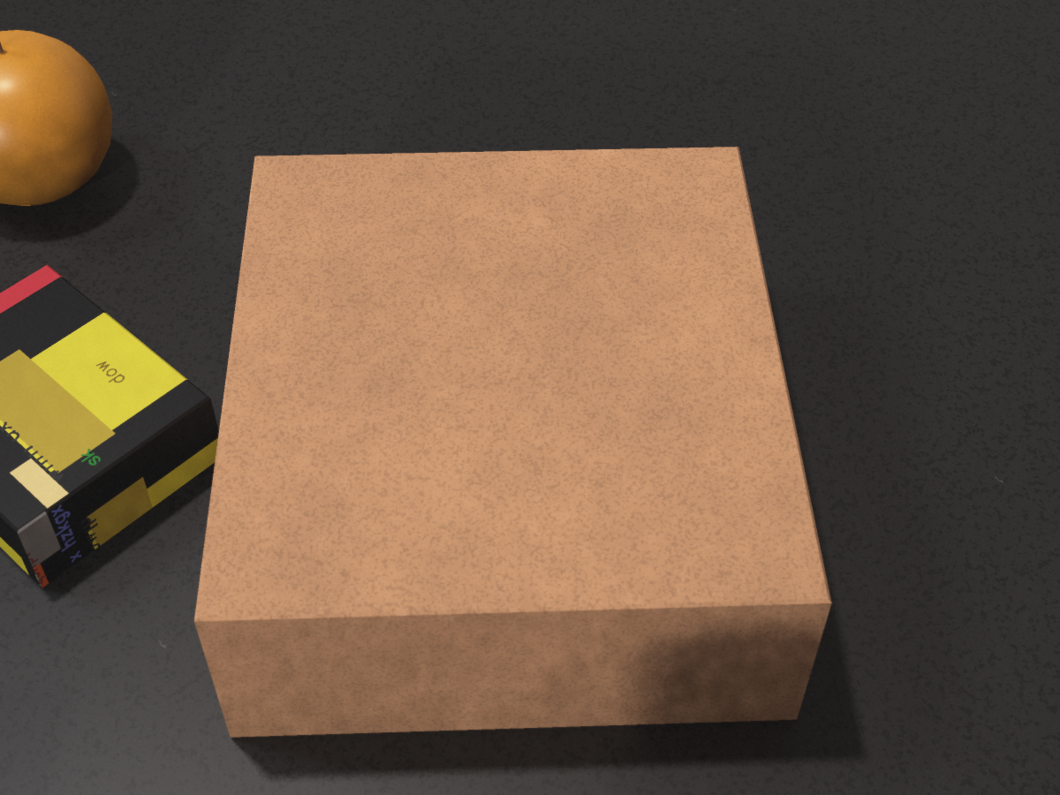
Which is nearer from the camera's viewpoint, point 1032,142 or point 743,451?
point 743,451

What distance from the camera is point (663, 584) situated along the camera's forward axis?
35.7cm

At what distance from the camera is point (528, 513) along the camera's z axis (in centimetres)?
37.1

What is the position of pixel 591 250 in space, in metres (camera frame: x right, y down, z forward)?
(0.018, -0.044, 0.434)

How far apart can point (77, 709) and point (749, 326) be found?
0.215 metres

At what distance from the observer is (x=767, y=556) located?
0.362m

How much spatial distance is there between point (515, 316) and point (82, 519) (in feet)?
0.454

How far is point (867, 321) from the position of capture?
499 mm

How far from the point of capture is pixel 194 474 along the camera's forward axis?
1.481 ft

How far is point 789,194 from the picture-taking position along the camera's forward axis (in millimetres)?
541

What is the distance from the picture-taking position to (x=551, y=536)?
0.366m

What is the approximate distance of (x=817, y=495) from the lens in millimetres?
450

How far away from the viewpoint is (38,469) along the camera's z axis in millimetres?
418

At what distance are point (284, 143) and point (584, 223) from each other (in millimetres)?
166

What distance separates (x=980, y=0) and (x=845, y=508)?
0.286 metres

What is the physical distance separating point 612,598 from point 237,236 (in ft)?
0.776

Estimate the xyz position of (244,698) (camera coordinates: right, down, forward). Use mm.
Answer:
(-74, 78, 379)

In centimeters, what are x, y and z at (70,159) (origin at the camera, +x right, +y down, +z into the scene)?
(-16.0, -8.3, 50.7)

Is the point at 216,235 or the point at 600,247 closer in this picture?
the point at 600,247

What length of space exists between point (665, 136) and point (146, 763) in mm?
305

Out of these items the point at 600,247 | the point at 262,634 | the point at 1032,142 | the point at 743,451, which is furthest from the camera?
the point at 1032,142

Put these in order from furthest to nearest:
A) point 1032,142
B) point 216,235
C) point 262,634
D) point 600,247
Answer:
point 1032,142
point 216,235
point 600,247
point 262,634
